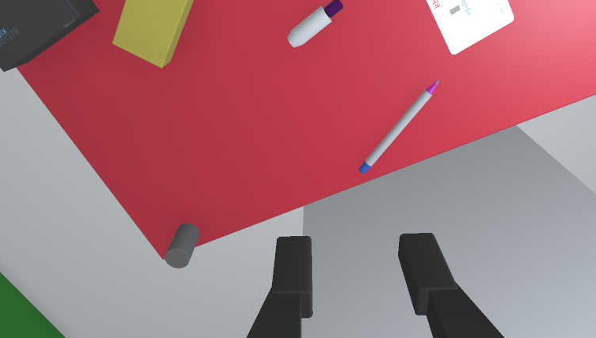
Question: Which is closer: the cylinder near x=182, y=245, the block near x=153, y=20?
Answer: block

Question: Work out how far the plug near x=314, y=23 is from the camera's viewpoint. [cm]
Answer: 33.2

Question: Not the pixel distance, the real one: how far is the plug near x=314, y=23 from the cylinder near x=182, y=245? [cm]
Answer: 23.3

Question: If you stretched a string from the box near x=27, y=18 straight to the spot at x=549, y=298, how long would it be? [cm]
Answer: 70.7

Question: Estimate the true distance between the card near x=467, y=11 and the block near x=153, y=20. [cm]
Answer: 24.3

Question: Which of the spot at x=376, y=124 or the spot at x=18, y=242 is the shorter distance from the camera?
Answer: spot at x=376, y=124

